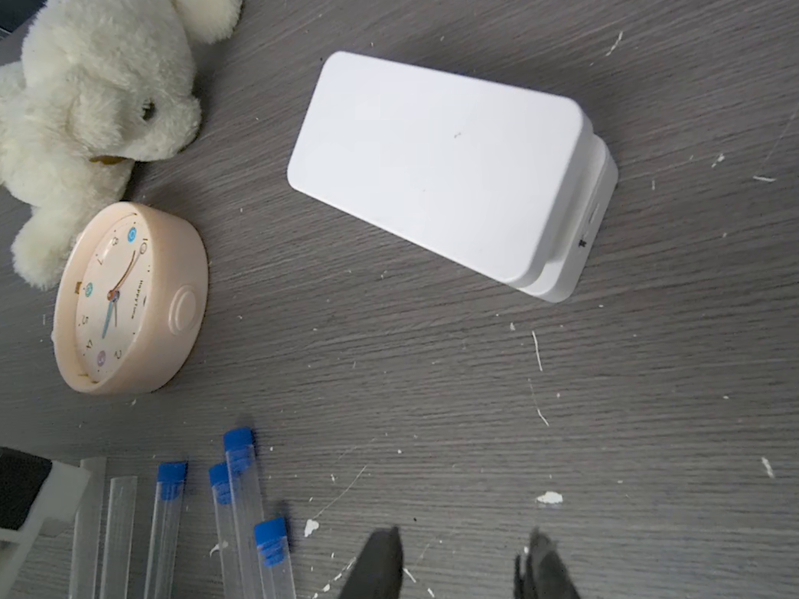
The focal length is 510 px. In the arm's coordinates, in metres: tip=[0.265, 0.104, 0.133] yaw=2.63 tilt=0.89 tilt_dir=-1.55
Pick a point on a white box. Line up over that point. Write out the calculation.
White box: at (474, 165)
Where the gripper would land: (649, 485)
Gap right in the image: about -0.041 m
Gap up in the image: about 0.110 m
Image right, in the arm's axes = (cos(yaw), sin(yaw)) = (cos(2.63), sin(2.63)) = (-0.872, 0.490)
Image up, in the arm's axes = (-sin(yaw), cos(yaw)) = (-0.490, -0.872)
Move = gap right * image right + gap up * image up = -0.041 * (-0.872, 0.490) + 0.110 * (-0.490, -0.872) = (-0.018, -0.116) m
New position = tip + move = (0.265, 0.104) + (-0.018, -0.116) = (0.247, -0.012) m
Distance to move = sqrt((-0.018)^2 + (-0.116)^2) = 0.117 m
Lined up already (within 0.02 m)? 0.117 >= 0.02, so no
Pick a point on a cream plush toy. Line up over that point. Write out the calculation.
Cream plush toy: at (50, 127)
Where the gripper would land: (649, 485)
Gap right in the image: about -0.310 m
Gap up in the image: about 0.178 m
Image right, in the arm's axes = (cos(yaw), sin(yaw)) = (cos(2.63), sin(2.63)) = (-0.872, 0.490)
Image up, in the arm's axes = (-sin(yaw), cos(yaw)) = (-0.490, -0.872)
Move = gap right * image right + gap up * image up = -0.310 * (-0.872, 0.490) + 0.178 * (-0.490, -0.872) = (0.183, -0.307) m
New position = tip + move = (0.265, 0.104) + (0.183, -0.307) = (0.448, -0.203) m
Distance to move = sqrt(0.183^2 + (-0.307)^2) = 0.357 m
Lined up already (within 0.02 m)? 0.357 >= 0.02, so no
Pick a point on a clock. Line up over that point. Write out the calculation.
Clock: at (132, 289)
Where the gripper would land: (649, 485)
Gap right in the image: about -0.316 m
Gap up in the image: about 0.098 m
Image right, in the arm's axes = (cos(yaw), sin(yaw)) = (cos(2.63), sin(2.63)) = (-0.872, 0.490)
Image up, in the arm's axes = (-sin(yaw), cos(yaw)) = (-0.490, -0.872)
Move = gap right * image right + gap up * image up = -0.316 * (-0.872, 0.490) + 0.098 * (-0.490, -0.872) = (0.228, -0.240) m
New position = tip + move = (0.265, 0.104) + (0.228, -0.240) = (0.493, -0.136) m
Distance to move = sqrt(0.228^2 + (-0.240)^2) = 0.331 m
Lined up already (within 0.02 m)? 0.331 >= 0.02, so no
